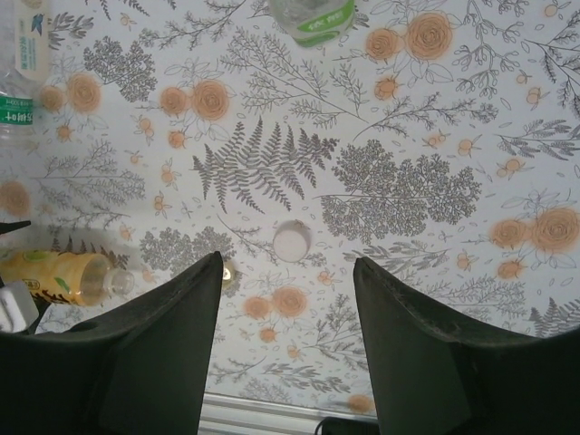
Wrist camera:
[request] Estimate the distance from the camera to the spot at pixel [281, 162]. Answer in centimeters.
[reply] 37.1 centimetres
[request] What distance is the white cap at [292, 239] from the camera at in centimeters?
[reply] 37.9 centimetres
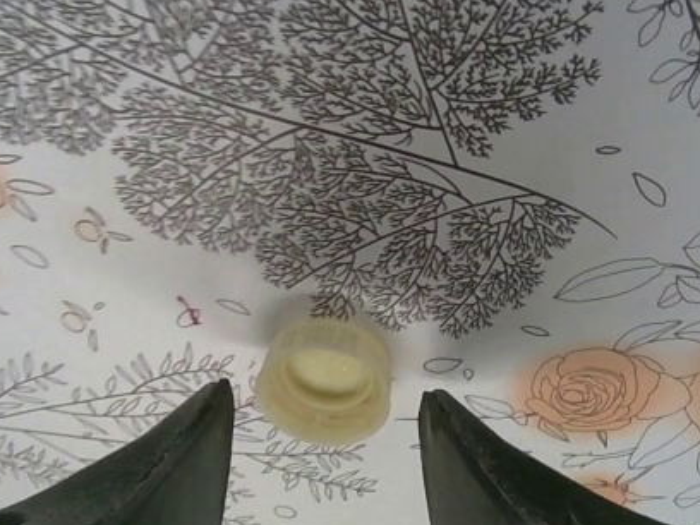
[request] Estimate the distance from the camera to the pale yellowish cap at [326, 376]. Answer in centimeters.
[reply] 15.5 centimetres
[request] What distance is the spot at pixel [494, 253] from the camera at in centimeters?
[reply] 13.6 centimetres
